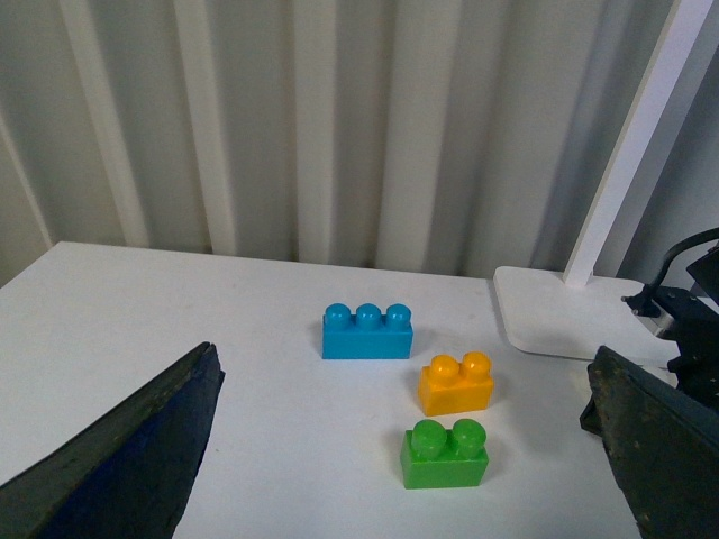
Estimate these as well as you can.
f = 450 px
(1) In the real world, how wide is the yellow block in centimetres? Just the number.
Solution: 7.2
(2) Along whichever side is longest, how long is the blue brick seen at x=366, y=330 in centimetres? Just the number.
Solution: 9.6
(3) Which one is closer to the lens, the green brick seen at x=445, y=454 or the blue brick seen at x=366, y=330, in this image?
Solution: green brick
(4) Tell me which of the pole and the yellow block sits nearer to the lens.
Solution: yellow block
